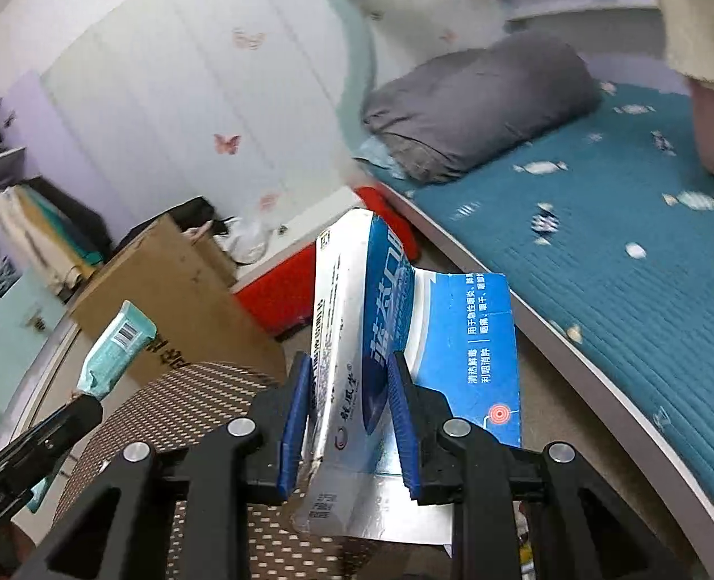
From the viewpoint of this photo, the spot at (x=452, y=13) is 1.309 metres away.
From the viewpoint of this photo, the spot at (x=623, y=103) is 0.919 metres away.
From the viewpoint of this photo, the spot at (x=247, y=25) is 1.172 metres away.
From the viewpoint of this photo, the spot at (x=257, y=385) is 0.367 metres away.
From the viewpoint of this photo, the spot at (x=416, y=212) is 1.145 metres away.
